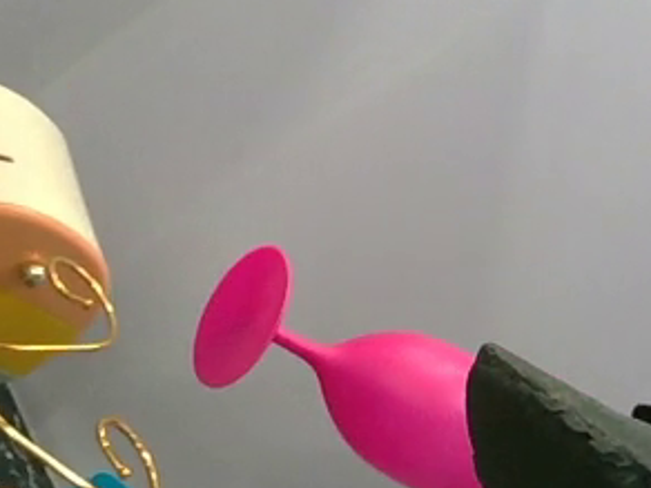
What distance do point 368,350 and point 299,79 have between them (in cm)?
51.6

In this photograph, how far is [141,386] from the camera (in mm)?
947

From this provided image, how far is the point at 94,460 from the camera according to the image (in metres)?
0.955

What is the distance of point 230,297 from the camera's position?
446mm

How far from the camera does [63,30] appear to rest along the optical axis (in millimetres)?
958

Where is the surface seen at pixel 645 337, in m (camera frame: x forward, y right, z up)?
(0.803, 0.279, -0.082)

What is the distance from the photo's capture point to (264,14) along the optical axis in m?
0.950

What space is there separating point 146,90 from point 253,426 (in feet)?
1.299

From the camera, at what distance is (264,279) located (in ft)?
1.423

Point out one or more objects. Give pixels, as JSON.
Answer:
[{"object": "held glass", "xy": [391, 397]}]

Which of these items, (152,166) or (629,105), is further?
(152,166)

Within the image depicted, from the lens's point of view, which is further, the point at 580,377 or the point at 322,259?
the point at 322,259

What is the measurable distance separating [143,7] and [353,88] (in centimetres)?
27.6

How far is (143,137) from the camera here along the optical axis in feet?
3.210

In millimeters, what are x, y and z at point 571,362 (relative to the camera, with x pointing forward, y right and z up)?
(819, 220, -107)

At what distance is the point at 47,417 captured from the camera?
976 millimetres

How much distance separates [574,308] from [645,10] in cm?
28.1

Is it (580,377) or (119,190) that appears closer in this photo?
(580,377)
